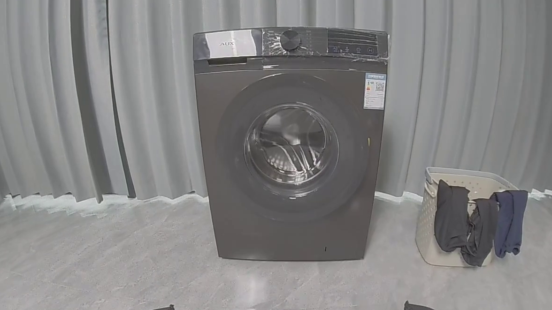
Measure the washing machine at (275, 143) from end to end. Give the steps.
Real size ≈ 57.8 cm
Endpoints: (201, 143), (380, 143)
Size in pixels = 380 - 201 = 179 px
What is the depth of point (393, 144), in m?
1.341
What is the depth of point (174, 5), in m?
1.031
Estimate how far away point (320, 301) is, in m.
0.767
